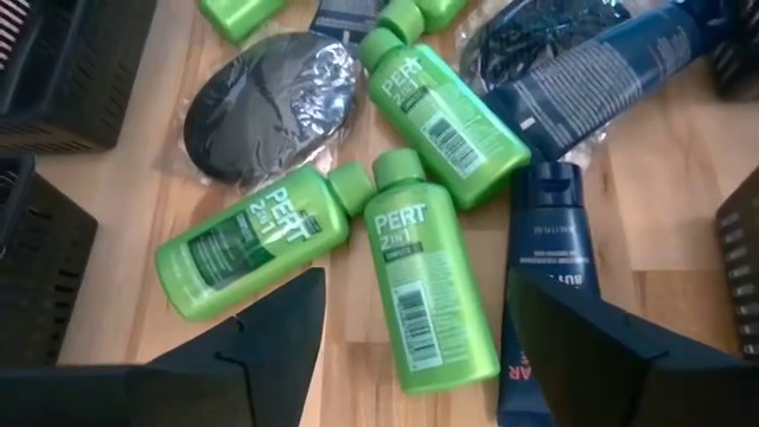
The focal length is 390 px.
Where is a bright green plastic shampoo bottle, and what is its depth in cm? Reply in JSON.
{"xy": [429, 285], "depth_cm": 14.7}
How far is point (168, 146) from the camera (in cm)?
21.1
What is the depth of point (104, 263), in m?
0.192
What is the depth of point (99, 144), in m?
0.203
